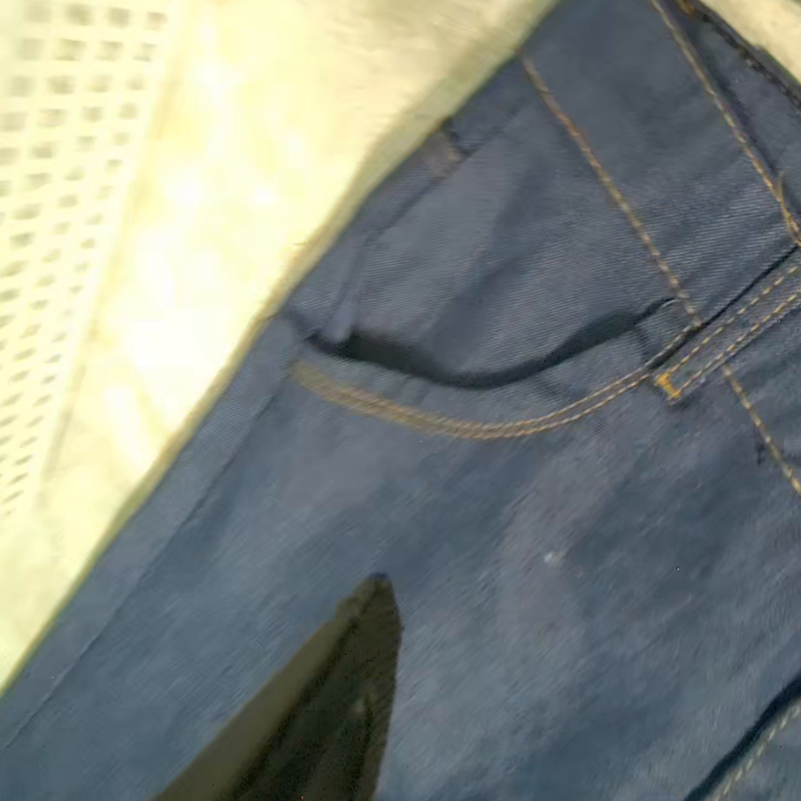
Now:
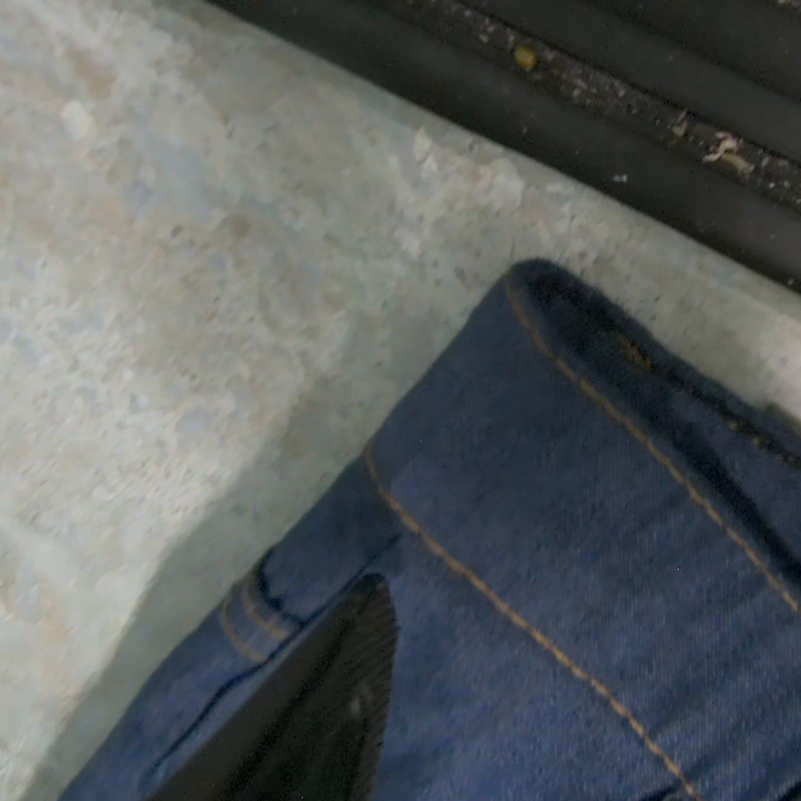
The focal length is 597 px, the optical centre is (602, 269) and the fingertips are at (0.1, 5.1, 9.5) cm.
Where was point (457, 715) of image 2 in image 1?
[548, 224]
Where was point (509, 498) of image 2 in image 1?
[598, 71]
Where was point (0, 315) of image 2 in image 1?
out of view
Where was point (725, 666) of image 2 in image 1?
[712, 211]
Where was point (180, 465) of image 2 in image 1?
[389, 85]
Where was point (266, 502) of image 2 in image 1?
[440, 111]
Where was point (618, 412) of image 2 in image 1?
[669, 22]
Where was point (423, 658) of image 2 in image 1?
[532, 187]
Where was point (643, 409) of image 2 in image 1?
[683, 28]
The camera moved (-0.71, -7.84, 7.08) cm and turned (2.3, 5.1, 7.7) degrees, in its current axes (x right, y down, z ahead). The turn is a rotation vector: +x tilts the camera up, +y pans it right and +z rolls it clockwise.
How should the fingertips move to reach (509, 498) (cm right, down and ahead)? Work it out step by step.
In image 1: (598, 71)
Lens distortion: small, but non-square pixels can throw off triangulation
Estimated depth ≈ 10.6 cm
Right of the camera ≈ -1.7 cm
Down from the camera ≈ 3.8 cm
Offset = (right, down, depth) - fingertips = (-1.7, 3.8, 10.6) - (0.1, 5.1, 9.5) = (-1.8, -1.3, 1.1) cm
Between the fingers? no
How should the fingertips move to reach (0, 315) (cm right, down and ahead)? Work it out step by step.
In image 1: out of view, so can't triangulate
Estimated depth ≈ 12.8 cm
Right of the camera = (x - centre x) * depth / focal length = (0 - 602) * 12.8 / 597 = -12.9 cm
Down from the camera = (y - centre y) * depth / focal length = (315 - 269) * 12.8 / 597 = 1.0 cm
Offset = (right, down, depth) - fingertips = (-12.9, 1.0, 12.8) - (0.1, 5.1, 9.5) = (-13.0, -4.1, 3.3) cm
Between the fingers? no
